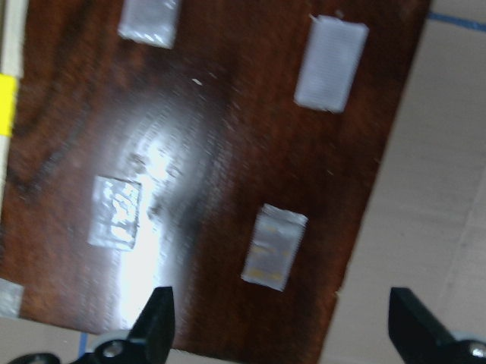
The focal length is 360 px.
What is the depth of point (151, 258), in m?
0.259
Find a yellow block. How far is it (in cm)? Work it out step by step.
Pixel: (7, 81)
Edges: (8, 76), (8, 136)
Span in pixels = 136 - 76 = 60 px
Physical span ≈ 4.0 cm
Depth = focal length * physical span / span in pixels = 360 * 4.0 / 60 = 24.0 cm
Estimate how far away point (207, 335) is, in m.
0.272
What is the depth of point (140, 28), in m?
0.230
